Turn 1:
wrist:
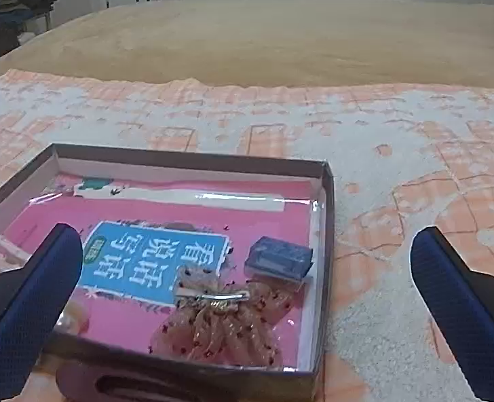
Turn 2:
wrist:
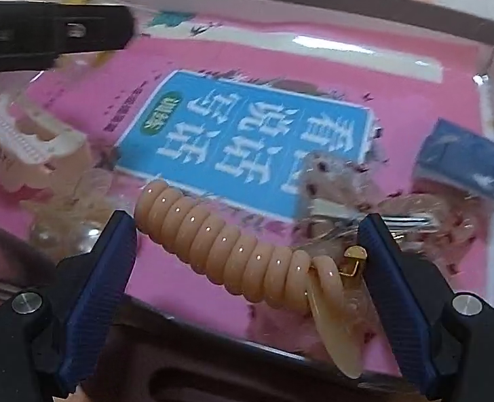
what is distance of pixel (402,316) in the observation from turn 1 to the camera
27.0 centimetres
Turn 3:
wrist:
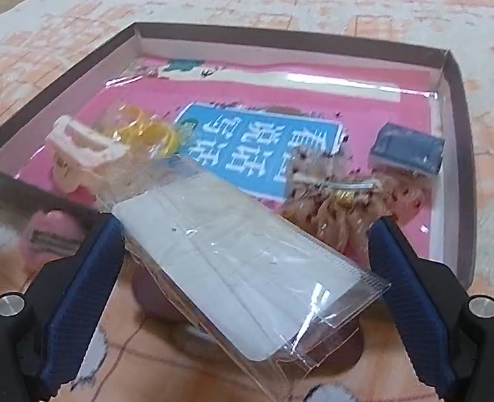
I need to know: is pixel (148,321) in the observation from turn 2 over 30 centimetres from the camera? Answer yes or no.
No
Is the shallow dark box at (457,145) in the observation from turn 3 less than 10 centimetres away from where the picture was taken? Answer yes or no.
No
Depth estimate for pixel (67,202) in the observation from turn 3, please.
20.7 centimetres
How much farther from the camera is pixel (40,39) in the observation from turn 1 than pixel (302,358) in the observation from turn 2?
97.7 centimetres
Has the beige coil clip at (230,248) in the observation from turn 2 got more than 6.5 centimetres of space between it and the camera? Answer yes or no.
Yes
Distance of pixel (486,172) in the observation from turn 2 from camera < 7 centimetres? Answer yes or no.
No
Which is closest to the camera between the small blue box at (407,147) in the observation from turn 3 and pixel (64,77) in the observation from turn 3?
The small blue box at (407,147) in the observation from turn 3
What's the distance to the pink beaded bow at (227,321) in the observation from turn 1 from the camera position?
25.1 centimetres
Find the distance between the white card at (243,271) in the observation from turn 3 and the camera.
10.4 centimetres
